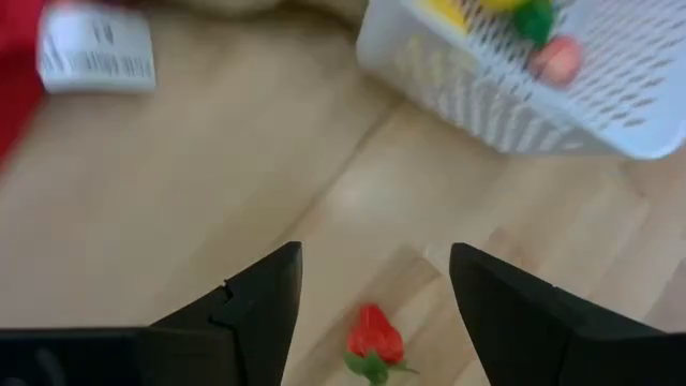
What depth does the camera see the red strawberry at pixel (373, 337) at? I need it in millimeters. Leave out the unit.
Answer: 211
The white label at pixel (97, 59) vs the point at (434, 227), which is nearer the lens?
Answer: white label at pixel (97, 59)
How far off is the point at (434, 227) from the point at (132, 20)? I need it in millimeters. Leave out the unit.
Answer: 222
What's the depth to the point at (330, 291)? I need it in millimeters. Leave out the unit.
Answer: 228
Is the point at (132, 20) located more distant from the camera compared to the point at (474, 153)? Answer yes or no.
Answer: No.
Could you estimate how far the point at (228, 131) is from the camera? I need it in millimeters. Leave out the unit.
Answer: 215
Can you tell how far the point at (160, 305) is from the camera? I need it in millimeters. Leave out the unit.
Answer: 202
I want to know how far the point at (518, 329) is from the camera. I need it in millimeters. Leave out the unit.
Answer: 71
